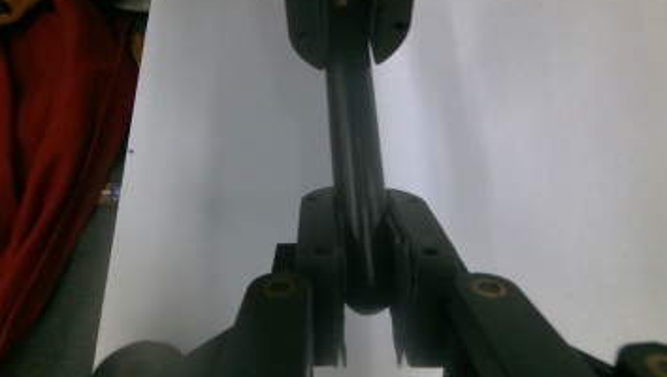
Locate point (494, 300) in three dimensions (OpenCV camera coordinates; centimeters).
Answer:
(2.6, 1.8, 6.6)

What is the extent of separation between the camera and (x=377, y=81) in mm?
173

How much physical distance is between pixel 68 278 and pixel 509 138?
244 mm

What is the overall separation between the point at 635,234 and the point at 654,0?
0.10 meters

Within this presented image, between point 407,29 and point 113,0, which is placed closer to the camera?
point 407,29

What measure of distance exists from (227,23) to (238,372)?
16.8cm

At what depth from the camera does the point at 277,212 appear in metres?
0.17

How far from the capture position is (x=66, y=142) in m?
0.21

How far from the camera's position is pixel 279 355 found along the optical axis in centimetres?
5.4

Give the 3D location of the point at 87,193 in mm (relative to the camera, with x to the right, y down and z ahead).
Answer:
(-142, 3, 231)

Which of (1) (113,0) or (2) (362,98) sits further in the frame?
(1) (113,0)

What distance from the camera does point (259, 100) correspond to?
0.574 ft

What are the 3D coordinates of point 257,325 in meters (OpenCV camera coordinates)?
(-0.011, 0.020, 0.060)

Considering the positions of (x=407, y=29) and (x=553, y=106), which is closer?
(x=407, y=29)

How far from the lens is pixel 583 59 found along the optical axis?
16.6 cm

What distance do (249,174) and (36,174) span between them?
0.12m

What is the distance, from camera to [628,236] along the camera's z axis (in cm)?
15.1

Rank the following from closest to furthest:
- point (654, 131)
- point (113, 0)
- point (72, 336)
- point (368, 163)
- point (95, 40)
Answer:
point (368, 163) < point (654, 131) < point (72, 336) < point (95, 40) < point (113, 0)

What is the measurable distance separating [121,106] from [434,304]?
0.793ft

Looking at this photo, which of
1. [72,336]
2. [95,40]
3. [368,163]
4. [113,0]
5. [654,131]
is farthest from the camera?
[113,0]

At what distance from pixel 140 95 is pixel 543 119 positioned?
17.0 centimetres

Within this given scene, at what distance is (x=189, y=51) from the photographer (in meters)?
0.18

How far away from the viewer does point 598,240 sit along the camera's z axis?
0.498 feet
